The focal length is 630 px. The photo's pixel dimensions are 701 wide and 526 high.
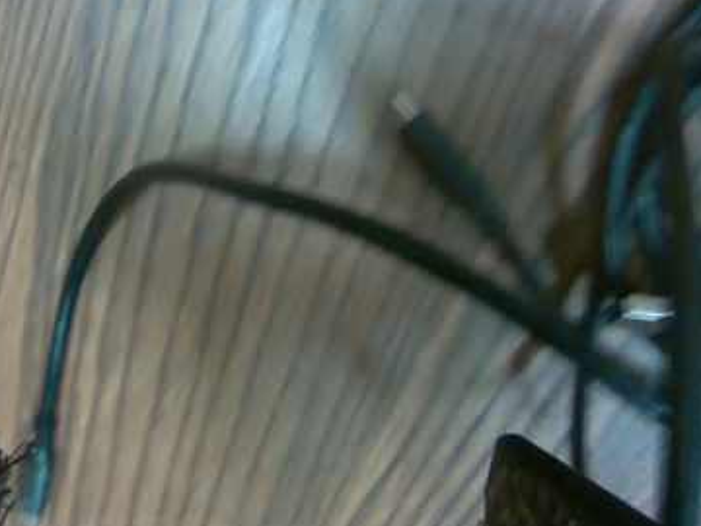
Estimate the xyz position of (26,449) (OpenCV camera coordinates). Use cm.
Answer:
(-10.8, 6.3, 20.0)

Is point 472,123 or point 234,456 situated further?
point 234,456

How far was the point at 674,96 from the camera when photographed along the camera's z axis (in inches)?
6.28

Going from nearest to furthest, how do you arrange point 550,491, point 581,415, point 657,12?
point 550,491
point 657,12
point 581,415

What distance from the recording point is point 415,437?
190 millimetres

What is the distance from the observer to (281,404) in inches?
7.46

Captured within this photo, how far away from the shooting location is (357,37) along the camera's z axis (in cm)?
16.0

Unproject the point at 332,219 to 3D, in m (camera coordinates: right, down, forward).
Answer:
(-0.006, -0.012, 0.174)

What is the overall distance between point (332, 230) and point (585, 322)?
0.231ft

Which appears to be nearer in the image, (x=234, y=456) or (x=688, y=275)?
(x=688, y=275)

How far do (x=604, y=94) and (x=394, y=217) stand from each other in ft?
0.191

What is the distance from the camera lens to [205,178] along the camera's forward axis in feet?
0.564

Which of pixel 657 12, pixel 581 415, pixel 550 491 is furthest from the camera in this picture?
pixel 581 415

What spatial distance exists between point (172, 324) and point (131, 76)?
73mm

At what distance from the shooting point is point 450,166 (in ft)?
0.547

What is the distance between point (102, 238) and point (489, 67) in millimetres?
116

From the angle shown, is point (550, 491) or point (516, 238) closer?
point (550, 491)

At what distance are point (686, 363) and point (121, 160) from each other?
15.6 centimetres

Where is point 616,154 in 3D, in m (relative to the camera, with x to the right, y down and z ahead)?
(0.064, -0.027, 0.165)

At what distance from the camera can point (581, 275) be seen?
0.175 meters

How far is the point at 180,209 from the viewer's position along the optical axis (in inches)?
6.87

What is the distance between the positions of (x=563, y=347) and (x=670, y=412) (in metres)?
0.031

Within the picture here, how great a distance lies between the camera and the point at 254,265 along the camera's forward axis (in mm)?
178
